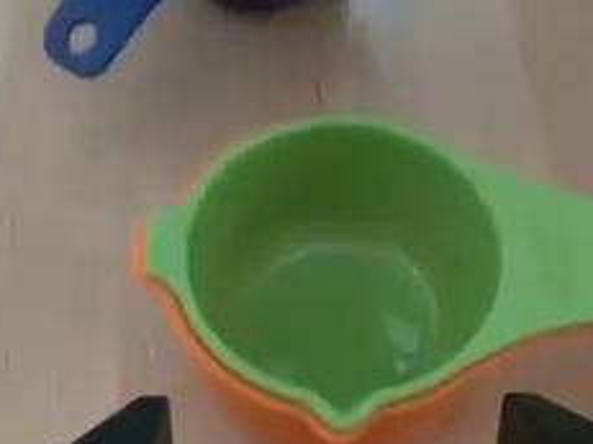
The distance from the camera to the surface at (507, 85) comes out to 30 cm.
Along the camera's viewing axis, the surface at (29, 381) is 24 cm out.
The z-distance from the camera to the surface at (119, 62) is 31 cm.
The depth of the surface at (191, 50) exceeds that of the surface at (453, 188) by 10 cm.
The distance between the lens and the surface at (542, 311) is 19 cm.
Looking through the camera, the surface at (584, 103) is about 30 cm away.
